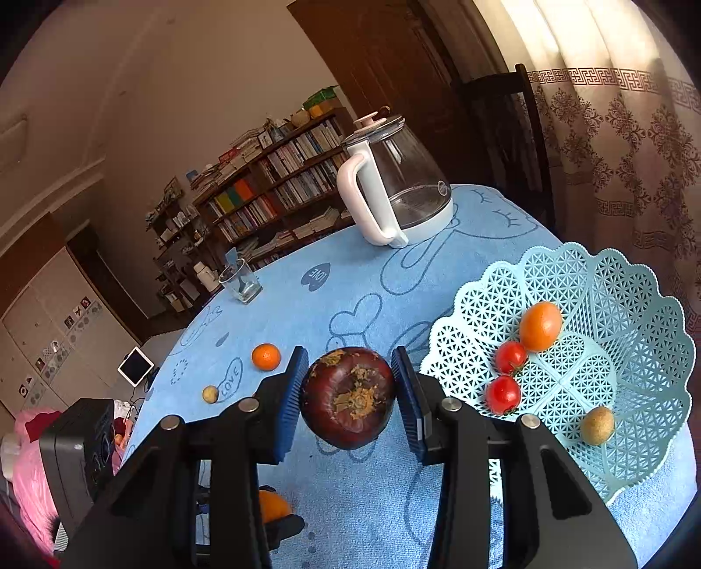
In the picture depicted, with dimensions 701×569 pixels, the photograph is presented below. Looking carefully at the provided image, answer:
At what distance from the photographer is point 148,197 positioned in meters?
2.50

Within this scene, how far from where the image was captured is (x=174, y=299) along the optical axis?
3.19 m

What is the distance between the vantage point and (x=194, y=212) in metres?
2.50

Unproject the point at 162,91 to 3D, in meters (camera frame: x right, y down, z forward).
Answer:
(-1.854, -1.959, 1.662)

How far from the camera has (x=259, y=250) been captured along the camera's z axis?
2.43 metres

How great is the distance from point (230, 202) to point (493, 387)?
2497 millimetres

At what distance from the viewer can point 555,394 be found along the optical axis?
0.15m

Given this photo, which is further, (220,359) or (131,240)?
(131,240)

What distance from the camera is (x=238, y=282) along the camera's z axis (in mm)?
525

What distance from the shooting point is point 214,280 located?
1968 mm

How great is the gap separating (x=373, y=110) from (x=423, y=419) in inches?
79.22

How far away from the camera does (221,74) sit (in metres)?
1.54

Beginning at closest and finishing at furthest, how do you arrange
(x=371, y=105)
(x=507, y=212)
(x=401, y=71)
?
(x=507, y=212) → (x=401, y=71) → (x=371, y=105)

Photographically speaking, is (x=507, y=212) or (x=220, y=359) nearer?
(x=507, y=212)

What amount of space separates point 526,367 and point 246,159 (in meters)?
2.15

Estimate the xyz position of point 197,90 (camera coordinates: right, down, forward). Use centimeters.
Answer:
(-133.6, -175.2, 164.9)

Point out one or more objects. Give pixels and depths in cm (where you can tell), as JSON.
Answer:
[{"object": "small brownish fruit", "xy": [597, 425]}, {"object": "lattice basket", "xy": [635, 307]}, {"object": "orange fruit", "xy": [541, 326], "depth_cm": 16.7}, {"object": "dark purple fruit", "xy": [348, 398], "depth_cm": 9.5}]

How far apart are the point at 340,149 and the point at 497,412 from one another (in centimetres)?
183.4
